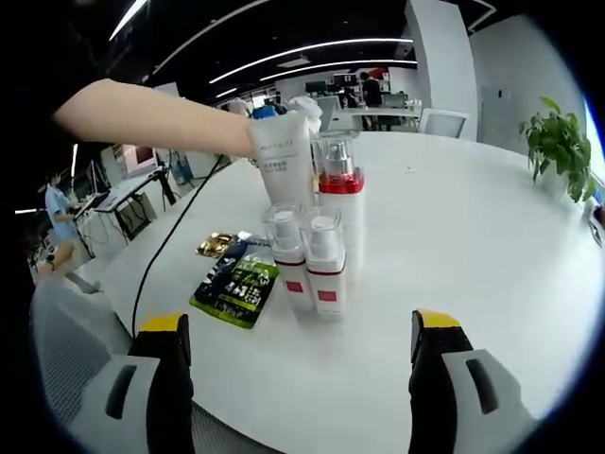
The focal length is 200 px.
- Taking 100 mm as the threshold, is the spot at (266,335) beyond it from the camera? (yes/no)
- yes
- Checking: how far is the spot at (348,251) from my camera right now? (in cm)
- about 19.4 cm
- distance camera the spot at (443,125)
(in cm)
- about 85.1 cm
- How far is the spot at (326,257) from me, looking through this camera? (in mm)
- about 137 mm
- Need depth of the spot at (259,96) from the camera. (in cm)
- about 473.7 cm
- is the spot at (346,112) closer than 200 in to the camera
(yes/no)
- yes
